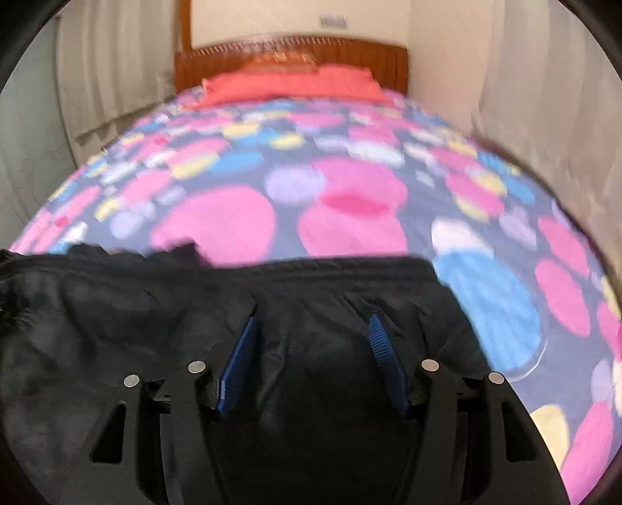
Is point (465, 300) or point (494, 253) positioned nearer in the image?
point (465, 300)

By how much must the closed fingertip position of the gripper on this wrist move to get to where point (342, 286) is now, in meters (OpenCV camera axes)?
(0.020, -0.017, 0.046)

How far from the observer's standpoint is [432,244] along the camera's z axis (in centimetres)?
23.7

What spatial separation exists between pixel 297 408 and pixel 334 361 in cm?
3.6

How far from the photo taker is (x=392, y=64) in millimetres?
1014

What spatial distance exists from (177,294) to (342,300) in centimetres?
12.4

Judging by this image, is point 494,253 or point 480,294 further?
point 494,253

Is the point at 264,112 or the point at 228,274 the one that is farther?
the point at 264,112

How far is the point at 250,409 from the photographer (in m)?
0.11

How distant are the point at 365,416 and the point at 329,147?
0.42m

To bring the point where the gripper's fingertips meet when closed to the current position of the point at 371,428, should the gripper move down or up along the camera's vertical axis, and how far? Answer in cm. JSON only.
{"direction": "down", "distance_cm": 5.2}

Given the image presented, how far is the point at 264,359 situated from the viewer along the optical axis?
131 mm

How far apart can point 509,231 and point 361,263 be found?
263 millimetres

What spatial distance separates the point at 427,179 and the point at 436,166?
7.8 centimetres

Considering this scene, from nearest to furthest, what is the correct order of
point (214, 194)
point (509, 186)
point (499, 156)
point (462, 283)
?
point (462, 283) < point (214, 194) < point (509, 186) < point (499, 156)

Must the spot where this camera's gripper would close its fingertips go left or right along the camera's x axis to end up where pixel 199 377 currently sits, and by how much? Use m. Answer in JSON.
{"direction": "left", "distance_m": 0.037}

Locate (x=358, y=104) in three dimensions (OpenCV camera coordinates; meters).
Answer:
(0.171, -0.602, 0.768)

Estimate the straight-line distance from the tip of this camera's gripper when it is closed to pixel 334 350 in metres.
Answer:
0.02

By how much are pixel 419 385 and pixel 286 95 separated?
1.04m

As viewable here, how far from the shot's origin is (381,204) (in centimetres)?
28.0

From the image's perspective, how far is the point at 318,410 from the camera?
10.9cm

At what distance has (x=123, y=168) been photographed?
413 millimetres

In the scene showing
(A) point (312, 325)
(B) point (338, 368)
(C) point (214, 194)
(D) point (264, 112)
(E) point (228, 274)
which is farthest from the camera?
(D) point (264, 112)

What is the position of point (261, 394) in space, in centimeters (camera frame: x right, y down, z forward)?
(-2.9, 7.5, 11.5)

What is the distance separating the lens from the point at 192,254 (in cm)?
19.3

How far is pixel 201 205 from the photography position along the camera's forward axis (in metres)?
0.28

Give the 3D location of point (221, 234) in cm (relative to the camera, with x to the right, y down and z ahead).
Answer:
(-9.9, -2.7, 24.0)
